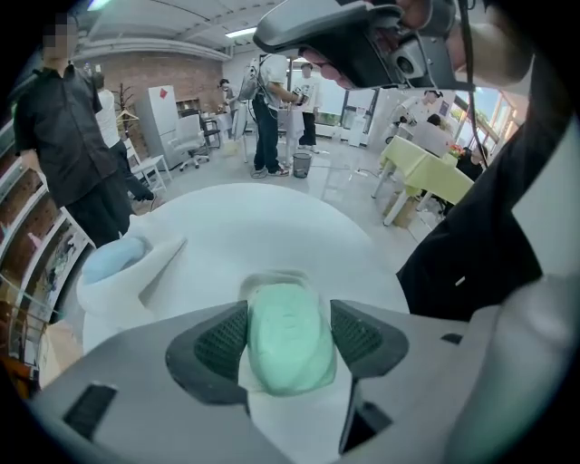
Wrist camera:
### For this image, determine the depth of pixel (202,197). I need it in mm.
258 mm

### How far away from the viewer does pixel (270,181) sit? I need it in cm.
165.2 cm

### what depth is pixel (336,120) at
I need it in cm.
317.8 cm

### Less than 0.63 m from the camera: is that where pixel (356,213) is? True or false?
False

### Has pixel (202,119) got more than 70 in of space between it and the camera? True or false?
True

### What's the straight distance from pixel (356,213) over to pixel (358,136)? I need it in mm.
3394 mm

